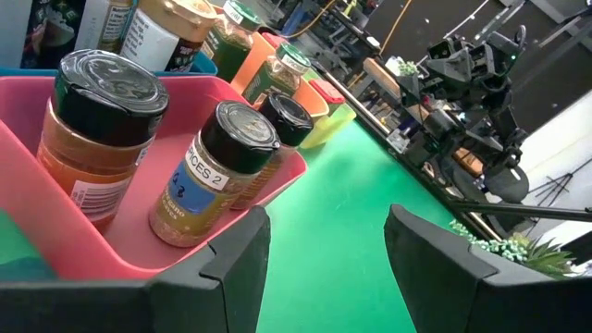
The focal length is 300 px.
farthest of the spot at pixel <41, 110> and the spot at pixel <55, 50> - the spot at pixel <55, 50>
the spot at pixel <557, 166> distance from lens - 337.5cm
Euclidean the spot at pixel <332, 207>–the spot at pixel <557, 166> - 417.7cm
